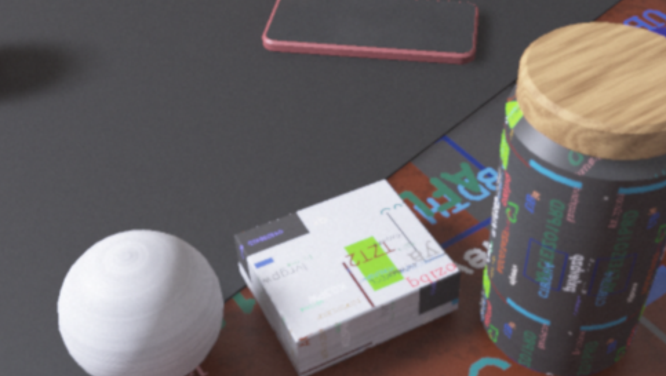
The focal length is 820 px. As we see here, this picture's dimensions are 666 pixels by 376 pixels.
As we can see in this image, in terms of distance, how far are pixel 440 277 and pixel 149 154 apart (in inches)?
7.88

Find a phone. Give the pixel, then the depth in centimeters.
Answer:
(374,28), 55.5 centimeters

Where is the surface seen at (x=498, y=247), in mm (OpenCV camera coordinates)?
(68, 24, 333)

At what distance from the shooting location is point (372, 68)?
1.757 ft

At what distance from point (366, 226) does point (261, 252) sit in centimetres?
5.1

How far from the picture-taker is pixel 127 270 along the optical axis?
32.5cm

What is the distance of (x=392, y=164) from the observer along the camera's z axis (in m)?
0.465

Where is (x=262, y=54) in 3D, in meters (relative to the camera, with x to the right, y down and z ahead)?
(-0.046, -0.088, 0.552)

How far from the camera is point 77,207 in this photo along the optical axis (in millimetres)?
450

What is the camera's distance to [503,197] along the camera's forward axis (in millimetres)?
316

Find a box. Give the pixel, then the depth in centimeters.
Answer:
(346, 276), 36.8 centimeters

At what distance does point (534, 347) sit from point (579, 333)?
0.023m

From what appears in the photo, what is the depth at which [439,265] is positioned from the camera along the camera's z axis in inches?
14.59

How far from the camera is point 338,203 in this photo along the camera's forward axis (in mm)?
403

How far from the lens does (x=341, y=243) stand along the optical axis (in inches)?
15.10
